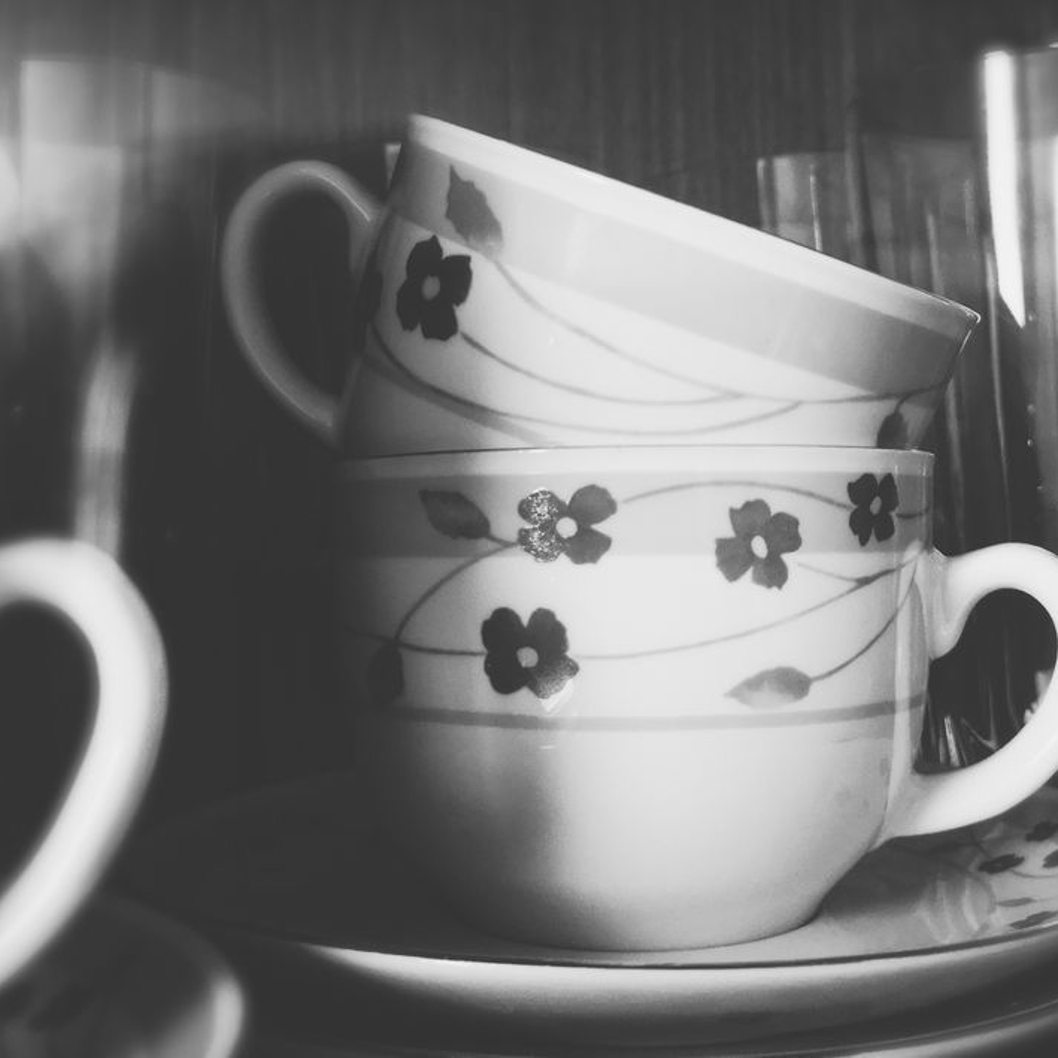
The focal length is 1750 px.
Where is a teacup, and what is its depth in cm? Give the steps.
Position in the image: (588, 318)
Edges: (221, 266), (949, 363)
Size in pixels = √((949 - 221)² + (363 - 266)²) = 734 px
Actual size ≈ 10.1 cm
Depth = focal length × actual size / size in pixels = 1750 × 10.1 / 734 = 24.1 cm
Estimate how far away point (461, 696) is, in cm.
23.7
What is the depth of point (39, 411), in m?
0.267
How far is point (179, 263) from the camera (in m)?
0.292
